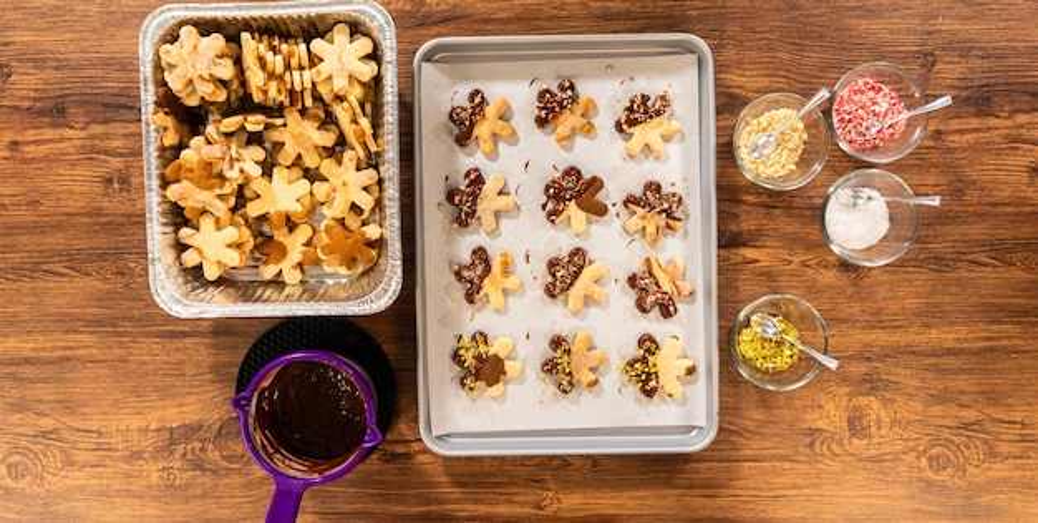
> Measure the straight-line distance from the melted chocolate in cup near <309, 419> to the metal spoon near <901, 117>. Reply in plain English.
The distance is about 71.0 centimetres.
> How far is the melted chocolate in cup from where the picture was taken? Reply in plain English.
Looks like 115.3 centimetres.
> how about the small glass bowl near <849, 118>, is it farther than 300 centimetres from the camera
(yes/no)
No.
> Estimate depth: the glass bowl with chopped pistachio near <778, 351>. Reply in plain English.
It's 118.9 centimetres away.
